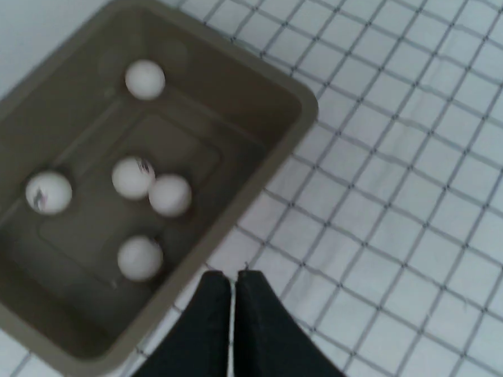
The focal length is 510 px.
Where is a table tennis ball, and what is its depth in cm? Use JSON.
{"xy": [144, 78], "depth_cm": 49.2}
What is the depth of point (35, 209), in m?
0.469
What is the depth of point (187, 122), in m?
0.520
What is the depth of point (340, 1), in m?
0.596
